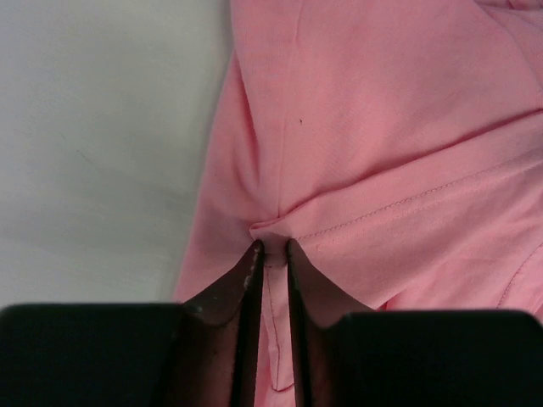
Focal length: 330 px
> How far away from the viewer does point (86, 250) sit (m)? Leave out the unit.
0.138
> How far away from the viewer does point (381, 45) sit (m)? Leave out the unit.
0.126
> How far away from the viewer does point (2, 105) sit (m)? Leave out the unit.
0.116
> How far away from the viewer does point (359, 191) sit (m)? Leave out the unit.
0.143
